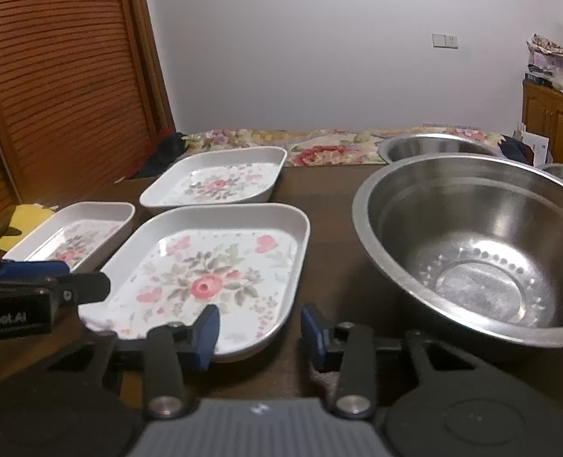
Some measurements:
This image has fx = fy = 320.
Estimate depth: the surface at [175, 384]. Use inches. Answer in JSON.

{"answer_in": 2.4}

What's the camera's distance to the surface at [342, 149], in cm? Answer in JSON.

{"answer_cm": 117.3}

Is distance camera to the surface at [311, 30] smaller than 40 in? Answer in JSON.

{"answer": false}

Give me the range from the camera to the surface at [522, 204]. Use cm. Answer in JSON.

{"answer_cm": 18.9}

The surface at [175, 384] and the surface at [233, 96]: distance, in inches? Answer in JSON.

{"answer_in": 87.1}

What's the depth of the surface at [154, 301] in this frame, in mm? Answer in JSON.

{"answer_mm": 182}

